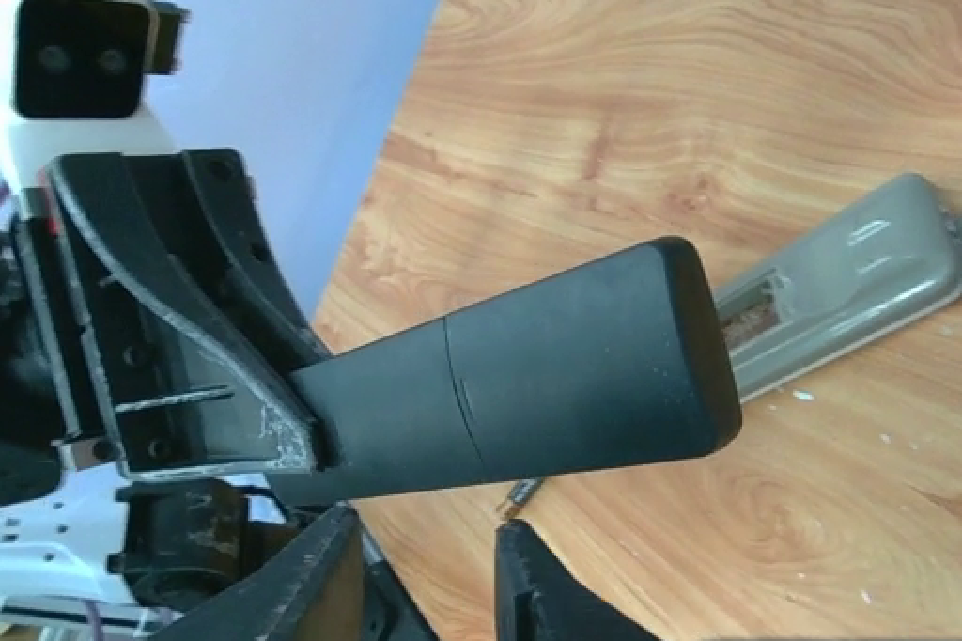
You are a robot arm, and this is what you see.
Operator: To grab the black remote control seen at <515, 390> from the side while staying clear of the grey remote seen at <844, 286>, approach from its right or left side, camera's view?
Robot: left
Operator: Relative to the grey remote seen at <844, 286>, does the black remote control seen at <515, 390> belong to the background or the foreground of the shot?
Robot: the foreground
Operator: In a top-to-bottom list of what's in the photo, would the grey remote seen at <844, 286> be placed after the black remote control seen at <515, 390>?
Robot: no
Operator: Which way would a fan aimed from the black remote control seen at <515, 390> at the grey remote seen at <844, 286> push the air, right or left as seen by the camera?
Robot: right
